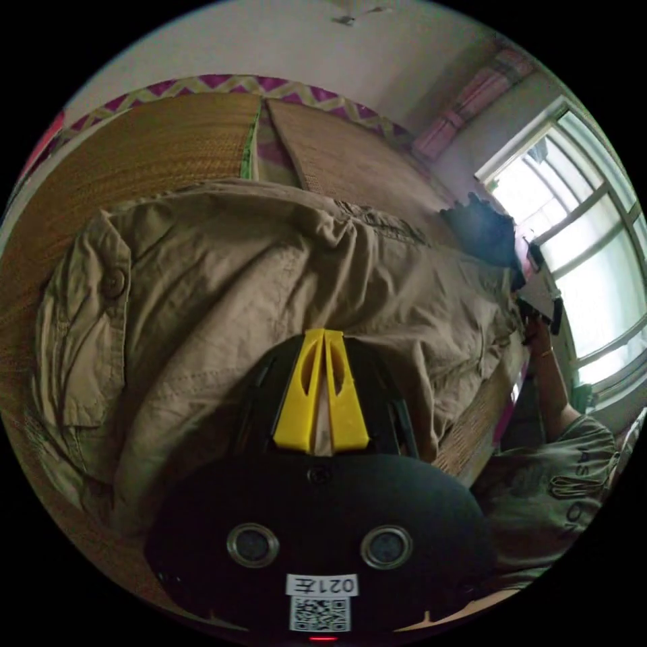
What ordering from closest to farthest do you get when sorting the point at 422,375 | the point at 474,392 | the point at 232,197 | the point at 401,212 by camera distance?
the point at 232,197
the point at 422,375
the point at 474,392
the point at 401,212

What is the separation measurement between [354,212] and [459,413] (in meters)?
0.366

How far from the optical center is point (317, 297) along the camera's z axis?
7.31 inches

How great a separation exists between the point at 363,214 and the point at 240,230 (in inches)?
9.80

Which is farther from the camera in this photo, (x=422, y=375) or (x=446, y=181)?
(x=446, y=181)

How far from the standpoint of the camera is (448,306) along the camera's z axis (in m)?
0.319

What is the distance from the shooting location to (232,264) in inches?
5.51

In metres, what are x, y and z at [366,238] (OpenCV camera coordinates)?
(0.053, -0.126, 0.242)

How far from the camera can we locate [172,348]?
10.2 centimetres

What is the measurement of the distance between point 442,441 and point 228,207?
14.22 inches

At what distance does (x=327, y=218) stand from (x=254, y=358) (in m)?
0.161

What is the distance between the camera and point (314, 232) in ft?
0.607

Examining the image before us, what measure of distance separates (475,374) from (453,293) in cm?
17.3

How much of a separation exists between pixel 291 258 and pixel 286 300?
1.70 inches

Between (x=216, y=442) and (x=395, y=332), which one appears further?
(x=395, y=332)

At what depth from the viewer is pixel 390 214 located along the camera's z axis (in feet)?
1.229

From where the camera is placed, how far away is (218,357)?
0.365 feet

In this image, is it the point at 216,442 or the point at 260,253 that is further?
the point at 260,253

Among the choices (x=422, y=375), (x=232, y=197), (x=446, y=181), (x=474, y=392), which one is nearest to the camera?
(x=232, y=197)

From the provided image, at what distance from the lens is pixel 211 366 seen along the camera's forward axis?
10.7 cm

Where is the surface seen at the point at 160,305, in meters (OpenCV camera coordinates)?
(-0.122, -0.018, 0.106)

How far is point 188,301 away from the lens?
115mm

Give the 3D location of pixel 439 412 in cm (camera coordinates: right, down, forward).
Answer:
(14.1, 10.5, 20.3)
